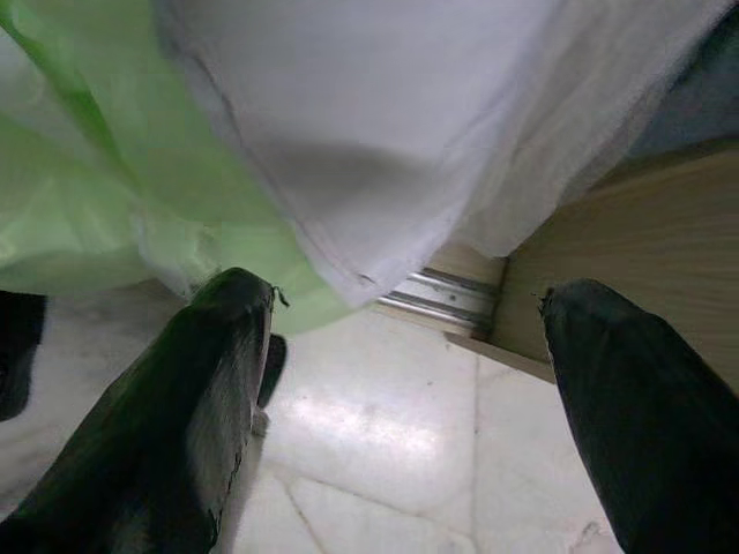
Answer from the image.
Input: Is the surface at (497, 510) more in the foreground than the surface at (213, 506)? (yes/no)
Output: No.
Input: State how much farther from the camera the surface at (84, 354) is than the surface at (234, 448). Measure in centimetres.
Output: Something like 49.6 centimeters.
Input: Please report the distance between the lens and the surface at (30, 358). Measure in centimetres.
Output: 55.7 centimeters from the camera.
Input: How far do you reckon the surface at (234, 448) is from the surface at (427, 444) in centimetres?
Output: Around 61.5 centimeters.
